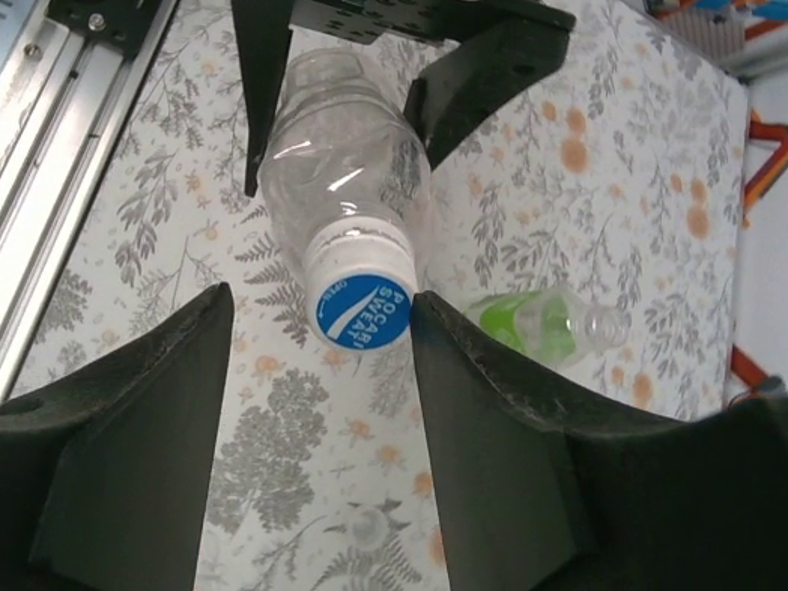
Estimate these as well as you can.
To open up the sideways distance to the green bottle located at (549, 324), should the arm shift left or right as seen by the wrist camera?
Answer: left
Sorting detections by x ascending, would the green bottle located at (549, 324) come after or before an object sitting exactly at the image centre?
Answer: after
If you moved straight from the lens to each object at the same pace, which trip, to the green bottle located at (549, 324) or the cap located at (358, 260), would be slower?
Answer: the green bottle
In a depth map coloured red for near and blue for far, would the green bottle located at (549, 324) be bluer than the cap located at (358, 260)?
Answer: yes
